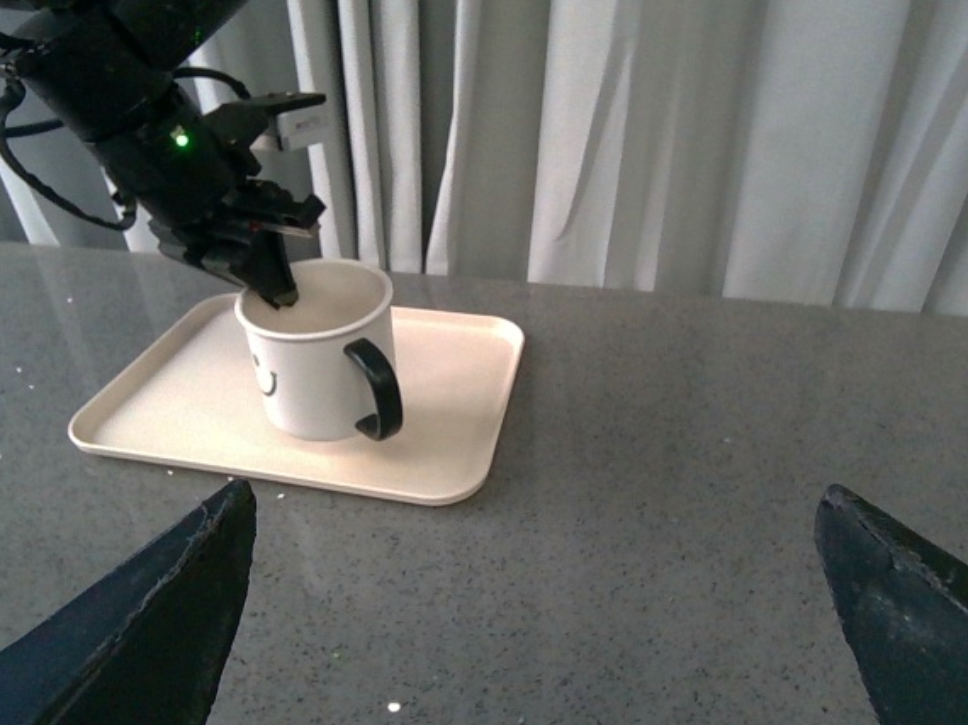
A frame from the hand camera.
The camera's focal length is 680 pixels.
With the gripper as reference, the mug seen at (320,350) sits to the left.
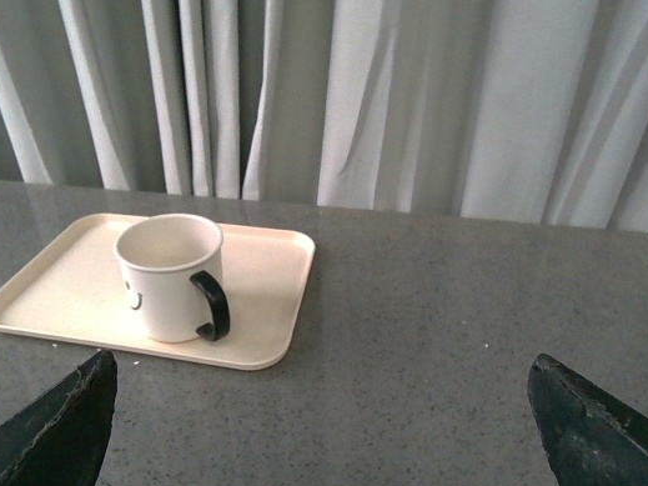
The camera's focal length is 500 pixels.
With the gripper as reference, the mug seen at (170,252) sits to the left.
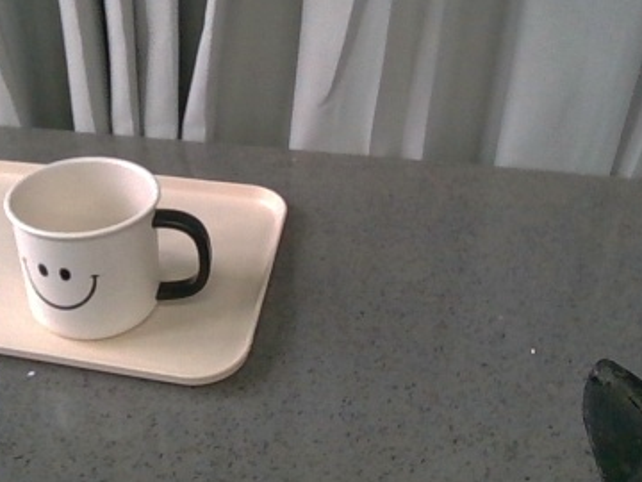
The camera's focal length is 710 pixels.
With the gripper as reference, the mug seen at (79,274) sits to the left.
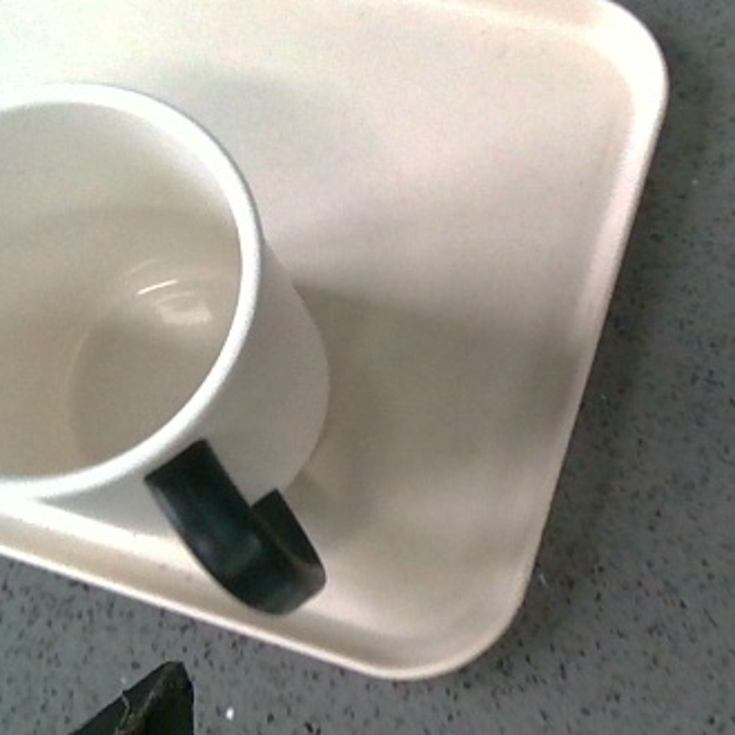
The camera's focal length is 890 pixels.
With the gripper as reference, the mug seen at (79,332) sits to the left.
